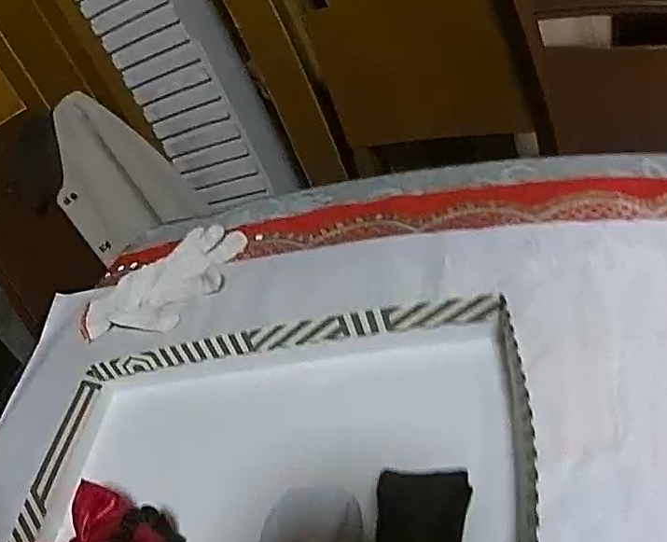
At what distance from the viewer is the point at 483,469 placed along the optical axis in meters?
0.29

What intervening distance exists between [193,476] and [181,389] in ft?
0.30

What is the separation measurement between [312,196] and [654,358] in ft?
1.32

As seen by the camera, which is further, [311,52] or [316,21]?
[311,52]

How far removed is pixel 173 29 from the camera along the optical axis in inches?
39.83

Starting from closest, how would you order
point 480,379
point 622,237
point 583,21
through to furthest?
1. point 480,379
2. point 622,237
3. point 583,21

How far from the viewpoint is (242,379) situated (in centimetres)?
41.4

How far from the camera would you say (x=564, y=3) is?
74.2cm

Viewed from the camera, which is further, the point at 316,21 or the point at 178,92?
the point at 178,92

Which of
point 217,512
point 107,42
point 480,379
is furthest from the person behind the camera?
point 107,42

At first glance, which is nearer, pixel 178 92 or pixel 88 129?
pixel 88 129

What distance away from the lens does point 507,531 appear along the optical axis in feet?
0.85

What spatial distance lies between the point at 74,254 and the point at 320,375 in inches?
35.77

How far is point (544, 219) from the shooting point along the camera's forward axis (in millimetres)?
471

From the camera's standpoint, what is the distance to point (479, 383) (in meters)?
0.34

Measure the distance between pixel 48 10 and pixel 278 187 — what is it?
2.074ft

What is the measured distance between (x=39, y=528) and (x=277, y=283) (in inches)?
11.33

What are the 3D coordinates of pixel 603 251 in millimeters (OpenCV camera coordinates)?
(211, -28, 418)

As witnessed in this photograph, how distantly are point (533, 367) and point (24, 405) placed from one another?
46.4cm

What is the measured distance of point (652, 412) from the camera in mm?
293

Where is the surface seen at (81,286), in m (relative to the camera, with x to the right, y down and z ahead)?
(-0.539, 0.015, 1.158)

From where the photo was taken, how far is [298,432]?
356 mm

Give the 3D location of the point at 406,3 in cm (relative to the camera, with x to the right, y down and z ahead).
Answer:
(12.9, -44.9, 86.8)
